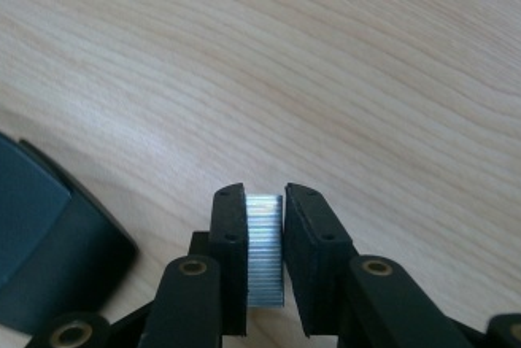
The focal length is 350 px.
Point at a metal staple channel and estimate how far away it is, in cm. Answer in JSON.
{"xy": [262, 204], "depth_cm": 10.5}
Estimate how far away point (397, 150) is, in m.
0.13
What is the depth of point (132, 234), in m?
0.13
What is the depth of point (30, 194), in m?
0.12
